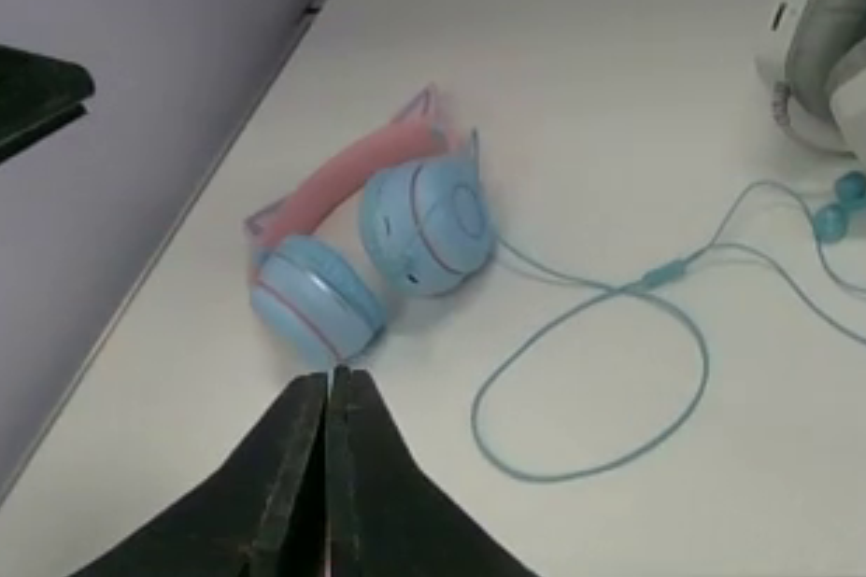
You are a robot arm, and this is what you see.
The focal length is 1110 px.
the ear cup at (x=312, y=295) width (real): 5.5cm
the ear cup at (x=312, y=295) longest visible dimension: 7.8cm
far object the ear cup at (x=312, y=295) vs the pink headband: The pink headband
